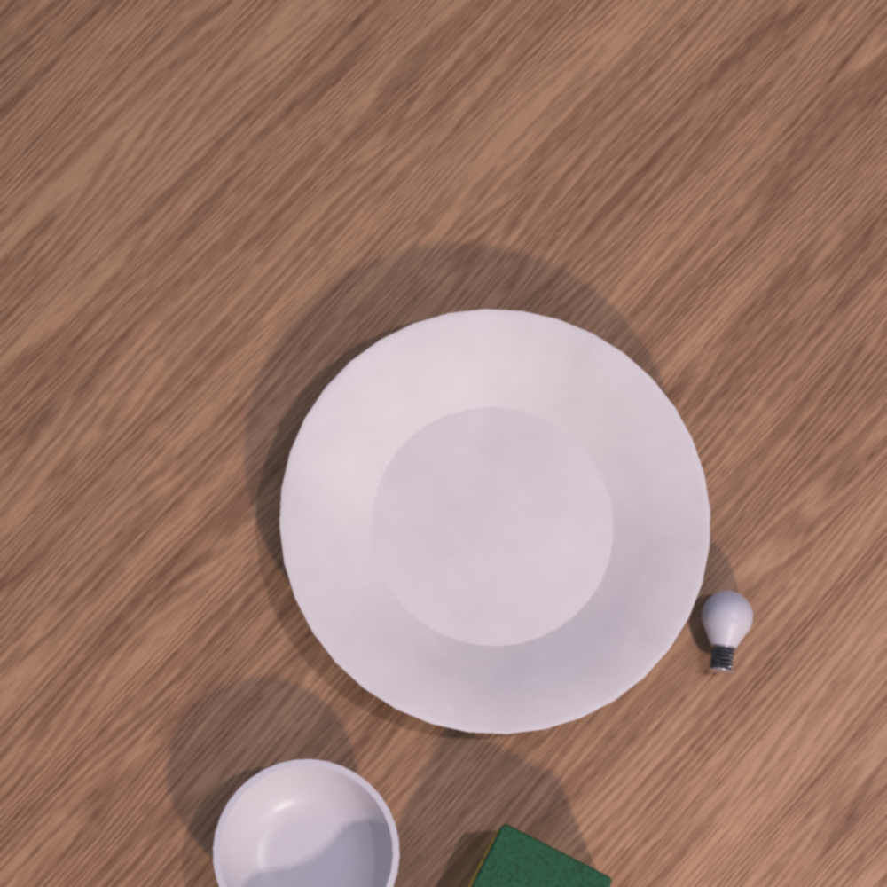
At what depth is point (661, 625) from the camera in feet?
4.339

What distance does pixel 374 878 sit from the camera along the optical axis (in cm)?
129.5

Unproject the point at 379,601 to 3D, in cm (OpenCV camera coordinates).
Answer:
(-3.0, 7.5, 132.9)

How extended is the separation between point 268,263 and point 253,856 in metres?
0.285

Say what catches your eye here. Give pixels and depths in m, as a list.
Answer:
- bulb (726, 627): 1.322 m

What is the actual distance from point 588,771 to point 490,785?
0.153 ft

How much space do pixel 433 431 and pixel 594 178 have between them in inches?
5.98

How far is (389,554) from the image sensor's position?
4.388 feet

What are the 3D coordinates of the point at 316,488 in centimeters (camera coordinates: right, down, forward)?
(-6.0, 2.1, 132.9)

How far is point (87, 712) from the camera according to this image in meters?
1.317

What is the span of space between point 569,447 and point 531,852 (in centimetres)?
19.9

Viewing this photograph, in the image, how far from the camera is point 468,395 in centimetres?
135.4

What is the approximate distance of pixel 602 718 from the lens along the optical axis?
4.368ft

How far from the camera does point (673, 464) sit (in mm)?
1341

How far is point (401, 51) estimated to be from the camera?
4.577 feet
